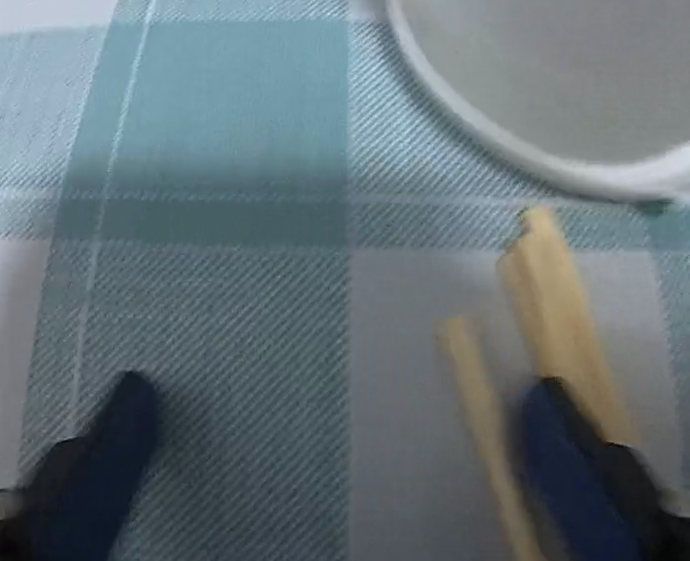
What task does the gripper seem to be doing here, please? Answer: Reaching for the wooden sticks
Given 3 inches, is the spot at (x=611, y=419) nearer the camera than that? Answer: nope
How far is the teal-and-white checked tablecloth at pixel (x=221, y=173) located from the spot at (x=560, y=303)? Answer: Between the teal-and-white checked tablecloth at pixel (x=221, y=173) and the spot at (x=560, y=303), the distance is 3.3 inches.
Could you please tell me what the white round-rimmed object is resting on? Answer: It is resting on the checked cloth.
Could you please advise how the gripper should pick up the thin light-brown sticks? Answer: Close gently around their sides
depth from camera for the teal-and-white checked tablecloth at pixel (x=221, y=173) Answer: The teal-and-white checked tablecloth at pixel (x=221, y=173) is at a depth of 5.5 inches.
